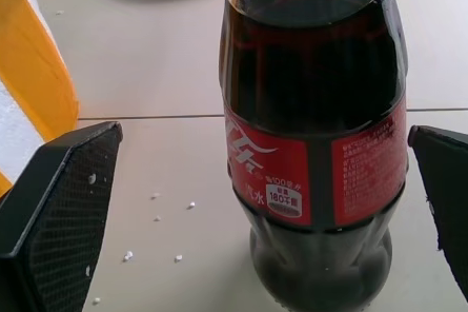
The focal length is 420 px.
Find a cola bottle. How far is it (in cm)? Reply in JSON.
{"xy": [313, 52], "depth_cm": 9.1}
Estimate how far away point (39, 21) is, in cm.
24.6
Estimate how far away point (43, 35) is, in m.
0.249
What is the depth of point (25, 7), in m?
0.233
